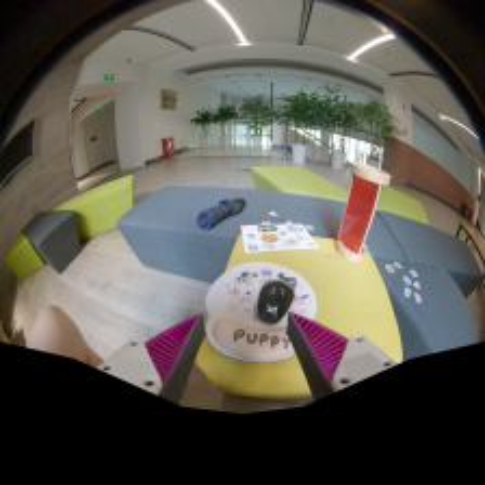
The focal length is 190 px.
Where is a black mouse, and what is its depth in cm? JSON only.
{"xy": [276, 302], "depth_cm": 31.7}
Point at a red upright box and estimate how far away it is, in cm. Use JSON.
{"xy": [360, 211], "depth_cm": 40.5}
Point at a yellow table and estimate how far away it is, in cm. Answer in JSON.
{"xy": [347, 293], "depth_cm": 37.4}
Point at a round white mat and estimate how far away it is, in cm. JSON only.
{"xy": [243, 325], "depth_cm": 30.8}
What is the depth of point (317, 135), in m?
3.884
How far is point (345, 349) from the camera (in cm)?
8.3
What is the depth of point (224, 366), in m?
0.266
